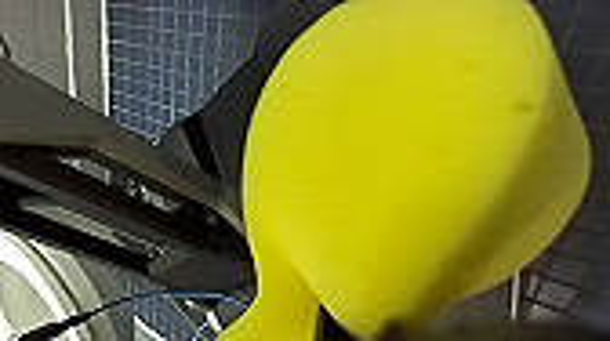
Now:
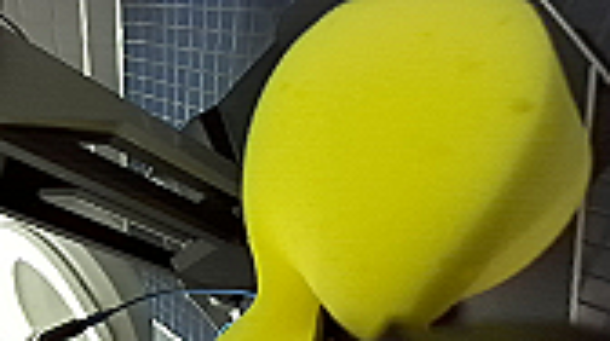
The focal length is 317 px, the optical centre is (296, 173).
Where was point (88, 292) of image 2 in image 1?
[70, 295]
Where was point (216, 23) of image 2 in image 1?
[201, 28]
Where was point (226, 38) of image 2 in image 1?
[212, 44]
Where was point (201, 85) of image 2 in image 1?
[187, 89]
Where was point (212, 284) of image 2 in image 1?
[187, 288]
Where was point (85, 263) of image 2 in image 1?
[67, 266]
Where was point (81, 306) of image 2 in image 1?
[63, 309]
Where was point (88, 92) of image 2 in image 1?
[68, 111]
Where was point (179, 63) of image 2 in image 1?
[165, 67]
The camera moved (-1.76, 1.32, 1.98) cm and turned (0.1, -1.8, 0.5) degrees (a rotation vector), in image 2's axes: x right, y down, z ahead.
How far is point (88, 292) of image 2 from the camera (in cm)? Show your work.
Same point in image 1: (70, 295)
Lens distortion: small
Without the rotation = (70, 295) rotated by (-0.1, 1.8, -0.5) degrees = (86, 295)
Parallax in y = 295 - 292 = 3 px, too small to triangulate
Depth by eye: about 56.4 cm
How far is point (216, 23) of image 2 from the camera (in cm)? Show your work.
Same point in image 1: (201, 28)
Lens distortion: small
Without the rotation = (201, 28) rotated by (-0.1, 1.8, -0.5) degrees = (211, 31)
Parallax in y = 31 - 23 = 8 px, too small to triangulate
Depth by eye: about 80.1 cm
